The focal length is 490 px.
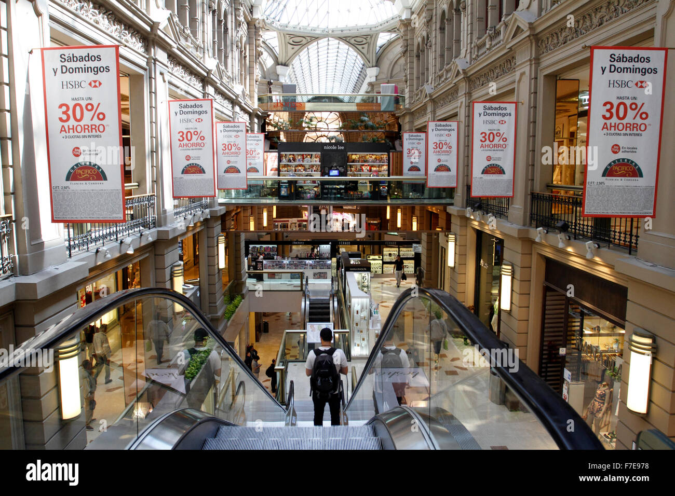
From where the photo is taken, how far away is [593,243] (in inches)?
313

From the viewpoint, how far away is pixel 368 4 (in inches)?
1809

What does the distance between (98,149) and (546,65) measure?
348 inches

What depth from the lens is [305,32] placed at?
140 feet

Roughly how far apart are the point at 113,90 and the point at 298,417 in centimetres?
616

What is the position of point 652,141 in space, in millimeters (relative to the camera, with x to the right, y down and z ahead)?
(3978, -1348, 6145)

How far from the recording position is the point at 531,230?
34.6ft

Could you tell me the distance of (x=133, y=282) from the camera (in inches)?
441

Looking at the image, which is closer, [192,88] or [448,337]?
[448,337]

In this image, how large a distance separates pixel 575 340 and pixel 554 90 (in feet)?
17.5

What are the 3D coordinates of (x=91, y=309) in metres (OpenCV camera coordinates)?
(-1.74, 0.43, 3.44)

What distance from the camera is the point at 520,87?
11453 mm

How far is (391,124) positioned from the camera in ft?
102

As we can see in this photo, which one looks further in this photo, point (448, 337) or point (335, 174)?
point (335, 174)

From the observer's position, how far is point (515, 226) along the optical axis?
11.0m

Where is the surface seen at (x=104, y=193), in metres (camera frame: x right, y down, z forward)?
(-3.17, -0.74, 6.60)

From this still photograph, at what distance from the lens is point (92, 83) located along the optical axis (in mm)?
6438

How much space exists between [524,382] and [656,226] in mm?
5427

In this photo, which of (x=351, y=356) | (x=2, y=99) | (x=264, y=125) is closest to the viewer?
(x=2, y=99)

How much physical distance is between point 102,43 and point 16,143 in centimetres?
359

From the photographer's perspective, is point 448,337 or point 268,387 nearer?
point 448,337

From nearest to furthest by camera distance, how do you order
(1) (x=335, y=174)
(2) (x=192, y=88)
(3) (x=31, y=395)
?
1. (3) (x=31, y=395)
2. (2) (x=192, y=88)
3. (1) (x=335, y=174)

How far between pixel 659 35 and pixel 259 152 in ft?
45.5
